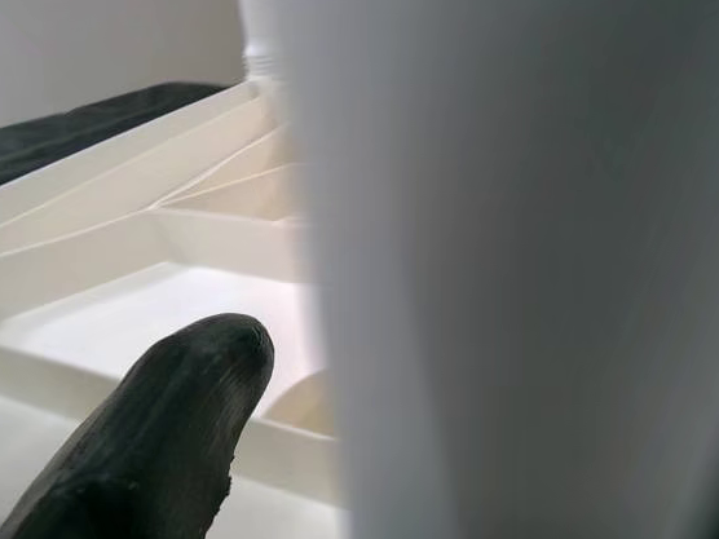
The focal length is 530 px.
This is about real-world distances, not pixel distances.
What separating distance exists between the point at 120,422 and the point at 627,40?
0.09 metres

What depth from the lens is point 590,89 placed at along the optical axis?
8.5cm

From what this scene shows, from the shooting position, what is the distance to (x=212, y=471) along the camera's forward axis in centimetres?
7.3

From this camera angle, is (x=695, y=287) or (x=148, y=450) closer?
(x=148, y=450)

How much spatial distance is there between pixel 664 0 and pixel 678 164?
2.5cm

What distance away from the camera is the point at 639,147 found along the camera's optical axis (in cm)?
8.4

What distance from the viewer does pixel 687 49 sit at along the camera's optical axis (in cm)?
7.9

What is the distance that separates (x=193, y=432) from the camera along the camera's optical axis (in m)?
0.07

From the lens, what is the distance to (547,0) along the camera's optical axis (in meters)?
0.09

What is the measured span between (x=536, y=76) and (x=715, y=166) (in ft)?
0.11

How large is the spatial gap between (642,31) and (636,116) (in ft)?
0.04

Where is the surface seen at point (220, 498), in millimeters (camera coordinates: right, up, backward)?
(-22, -36, -82)

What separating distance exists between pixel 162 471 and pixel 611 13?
3.61 inches

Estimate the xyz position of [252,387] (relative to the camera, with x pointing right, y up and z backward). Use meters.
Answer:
(-0.016, -0.018, -0.081)

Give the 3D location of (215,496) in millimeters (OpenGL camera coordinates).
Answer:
(-21, -33, -76)

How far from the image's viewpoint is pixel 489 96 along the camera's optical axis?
3.86 inches

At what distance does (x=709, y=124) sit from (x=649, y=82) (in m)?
0.01

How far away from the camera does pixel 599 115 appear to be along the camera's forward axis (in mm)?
85

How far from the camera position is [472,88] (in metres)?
0.10
